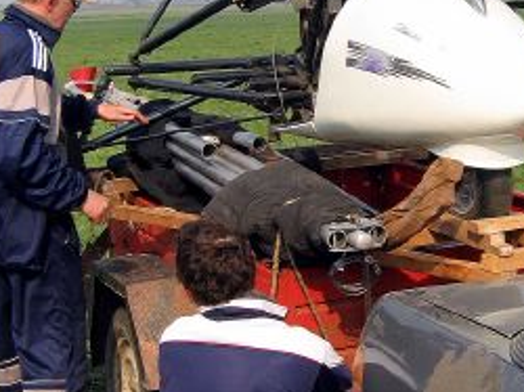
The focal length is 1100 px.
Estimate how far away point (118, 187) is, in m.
5.84
